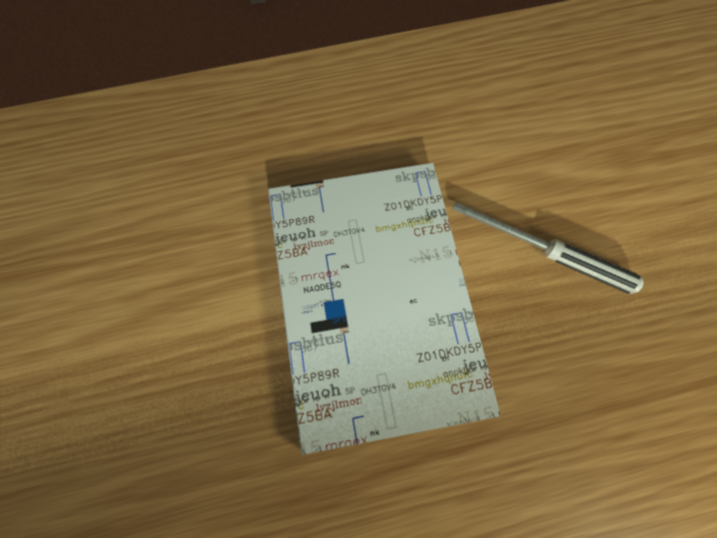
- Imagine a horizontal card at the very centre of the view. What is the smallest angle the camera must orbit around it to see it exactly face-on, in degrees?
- ~17 deg
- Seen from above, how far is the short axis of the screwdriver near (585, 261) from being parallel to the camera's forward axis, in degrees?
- ~26 deg
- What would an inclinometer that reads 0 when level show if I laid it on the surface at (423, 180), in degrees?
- ~0 deg
